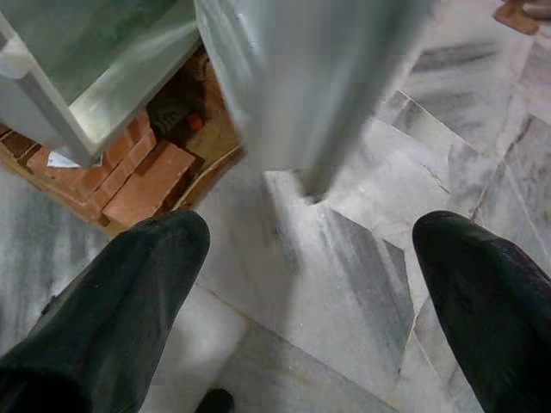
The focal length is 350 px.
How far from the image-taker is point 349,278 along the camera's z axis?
76.6cm

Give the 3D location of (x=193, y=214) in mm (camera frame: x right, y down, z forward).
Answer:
(-22, 3, 94)

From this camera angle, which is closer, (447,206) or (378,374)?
(378,374)

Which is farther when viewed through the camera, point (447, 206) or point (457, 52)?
point (457, 52)

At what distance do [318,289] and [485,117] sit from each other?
715 mm

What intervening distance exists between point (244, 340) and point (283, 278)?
147 millimetres

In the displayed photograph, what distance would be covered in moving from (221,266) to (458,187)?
2.070 feet

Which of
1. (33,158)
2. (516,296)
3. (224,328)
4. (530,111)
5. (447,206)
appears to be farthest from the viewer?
(530,111)

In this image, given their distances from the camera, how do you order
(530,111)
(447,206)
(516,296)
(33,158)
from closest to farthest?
1. (516,296)
2. (33,158)
3. (447,206)
4. (530,111)

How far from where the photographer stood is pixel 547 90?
3.528ft

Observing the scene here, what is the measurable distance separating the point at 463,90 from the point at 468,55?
6.06 inches

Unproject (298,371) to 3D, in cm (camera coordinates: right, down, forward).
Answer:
(4.4, 32.9, 68.0)

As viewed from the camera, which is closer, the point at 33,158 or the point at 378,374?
the point at 33,158

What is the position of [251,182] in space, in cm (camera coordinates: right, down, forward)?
(-5.6, -4.9, 81.6)

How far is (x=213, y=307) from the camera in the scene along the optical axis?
0.701m

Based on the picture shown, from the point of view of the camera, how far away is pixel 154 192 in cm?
69.7

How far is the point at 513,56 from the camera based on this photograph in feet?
3.657

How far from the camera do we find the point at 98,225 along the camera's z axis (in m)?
0.718

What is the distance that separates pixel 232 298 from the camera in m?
0.713

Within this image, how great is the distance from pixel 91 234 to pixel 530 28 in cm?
148.2

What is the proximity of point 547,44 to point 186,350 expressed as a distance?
1442mm

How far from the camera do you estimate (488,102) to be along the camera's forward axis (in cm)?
101.8

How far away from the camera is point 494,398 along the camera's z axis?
0.224 feet
